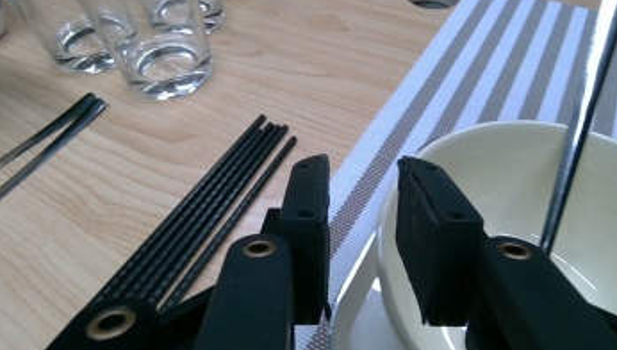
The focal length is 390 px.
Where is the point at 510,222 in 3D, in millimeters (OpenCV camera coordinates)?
(94, 22, 174)

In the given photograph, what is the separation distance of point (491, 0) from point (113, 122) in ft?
1.092

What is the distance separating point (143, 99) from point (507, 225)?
24.9cm

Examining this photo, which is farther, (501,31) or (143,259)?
(501,31)

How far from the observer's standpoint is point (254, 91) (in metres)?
0.282

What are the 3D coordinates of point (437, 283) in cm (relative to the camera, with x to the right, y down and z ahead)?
(2.5, 2.1, 7.4)

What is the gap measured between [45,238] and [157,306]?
0.266 ft

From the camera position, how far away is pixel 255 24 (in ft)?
1.114

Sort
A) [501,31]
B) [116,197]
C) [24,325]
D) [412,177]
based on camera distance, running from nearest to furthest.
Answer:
[412,177] → [24,325] → [116,197] → [501,31]

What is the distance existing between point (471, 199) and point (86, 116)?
253 mm

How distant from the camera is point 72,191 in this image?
23.4cm

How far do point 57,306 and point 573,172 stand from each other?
0.772 ft

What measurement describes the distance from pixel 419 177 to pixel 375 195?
130 millimetres

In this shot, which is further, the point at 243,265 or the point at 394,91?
the point at 394,91

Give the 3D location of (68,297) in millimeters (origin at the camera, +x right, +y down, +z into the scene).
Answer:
(-115, 59, 192)

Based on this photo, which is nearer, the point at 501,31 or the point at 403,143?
the point at 403,143

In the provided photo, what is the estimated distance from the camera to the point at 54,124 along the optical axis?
0.272 metres

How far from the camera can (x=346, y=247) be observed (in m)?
0.198

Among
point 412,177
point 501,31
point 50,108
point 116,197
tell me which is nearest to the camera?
point 412,177

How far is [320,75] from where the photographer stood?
0.289m

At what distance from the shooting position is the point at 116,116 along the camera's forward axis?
274 millimetres

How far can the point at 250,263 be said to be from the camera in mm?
67

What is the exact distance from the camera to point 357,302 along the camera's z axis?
0.588 feet
